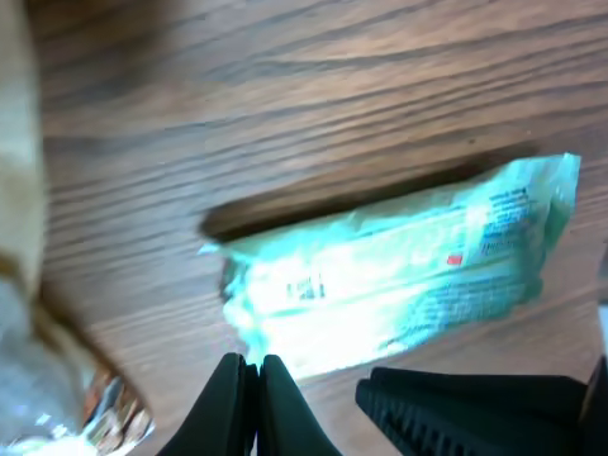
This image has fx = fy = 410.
camera to the small pale green packet distance pls
Reply in plain English.

Maybe 14.8 cm.

Tell me how long the small pale green packet is, end to end. Reply in plain English.

12.9 cm, roughly.

